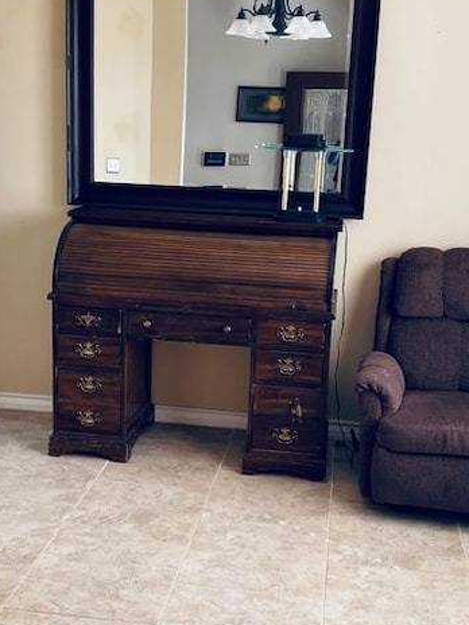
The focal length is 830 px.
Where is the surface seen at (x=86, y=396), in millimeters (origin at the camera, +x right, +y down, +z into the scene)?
(-663, 378, 3728)

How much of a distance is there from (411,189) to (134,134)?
1.33m

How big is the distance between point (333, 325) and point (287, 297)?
629mm

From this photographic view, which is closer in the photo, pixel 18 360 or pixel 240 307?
pixel 240 307

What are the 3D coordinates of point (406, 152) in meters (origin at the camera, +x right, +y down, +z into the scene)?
(0.79, -0.73, 3.83)

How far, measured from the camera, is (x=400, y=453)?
323 cm

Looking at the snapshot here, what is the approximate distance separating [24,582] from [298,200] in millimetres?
2072

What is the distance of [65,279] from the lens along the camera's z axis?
11.9 feet

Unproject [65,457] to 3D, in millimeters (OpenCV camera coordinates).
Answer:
(-770, 659, 3779)

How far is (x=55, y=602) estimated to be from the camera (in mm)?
2647

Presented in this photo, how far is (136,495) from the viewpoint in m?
3.44

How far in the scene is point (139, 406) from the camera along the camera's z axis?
4045mm

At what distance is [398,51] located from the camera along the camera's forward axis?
3750 millimetres

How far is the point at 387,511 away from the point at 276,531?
509 mm

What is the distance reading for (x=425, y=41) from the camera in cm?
373

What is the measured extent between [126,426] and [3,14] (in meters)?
2.05

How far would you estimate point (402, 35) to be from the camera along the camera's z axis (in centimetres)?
374

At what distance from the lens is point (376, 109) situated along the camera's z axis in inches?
150

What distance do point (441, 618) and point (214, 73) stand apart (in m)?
2.49

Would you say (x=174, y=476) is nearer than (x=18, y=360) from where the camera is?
Yes

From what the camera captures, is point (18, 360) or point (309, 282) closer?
point (309, 282)
